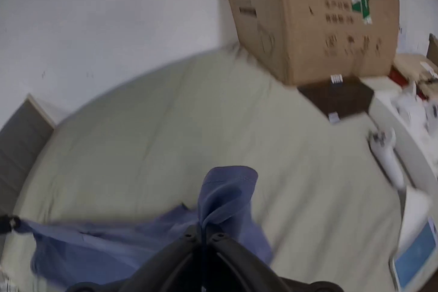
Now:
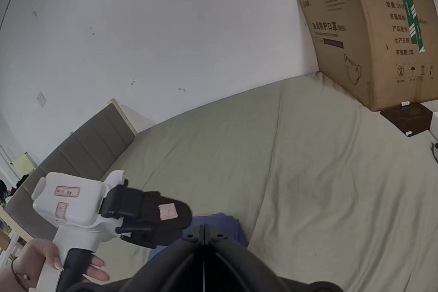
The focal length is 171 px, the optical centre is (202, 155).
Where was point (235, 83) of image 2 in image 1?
[144, 61]
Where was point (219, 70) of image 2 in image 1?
[126, 49]
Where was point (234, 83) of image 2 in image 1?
[142, 61]
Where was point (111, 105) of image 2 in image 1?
[27, 101]
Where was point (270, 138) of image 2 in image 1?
[155, 127]
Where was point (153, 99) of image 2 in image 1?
[65, 88]
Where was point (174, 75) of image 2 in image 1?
[81, 60]
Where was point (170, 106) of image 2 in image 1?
[82, 93]
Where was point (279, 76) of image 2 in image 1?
[192, 50]
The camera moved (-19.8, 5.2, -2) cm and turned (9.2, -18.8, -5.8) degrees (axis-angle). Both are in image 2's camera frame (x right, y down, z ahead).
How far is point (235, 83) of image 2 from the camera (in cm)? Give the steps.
Same point in image 1: (144, 61)
Lens distortion: too large to triangulate
Estimated depth ≈ 105.0 cm
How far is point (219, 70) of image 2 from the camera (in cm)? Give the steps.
Same point in image 1: (126, 49)
Lens distortion: too large to triangulate
Estimated depth ≈ 101.6 cm
